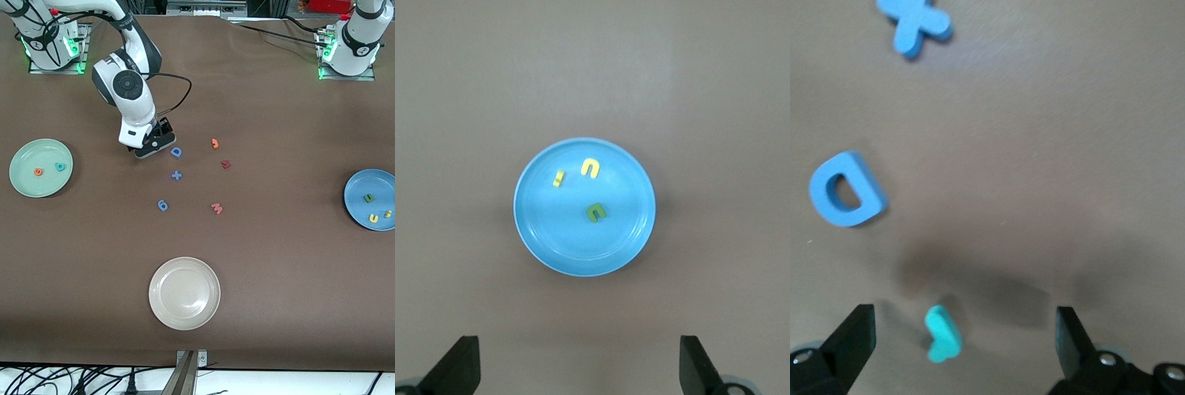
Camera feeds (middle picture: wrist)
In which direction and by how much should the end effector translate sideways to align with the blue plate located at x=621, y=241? 0.039 m to the right.
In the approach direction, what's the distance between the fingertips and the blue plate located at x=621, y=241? 0.338 m.
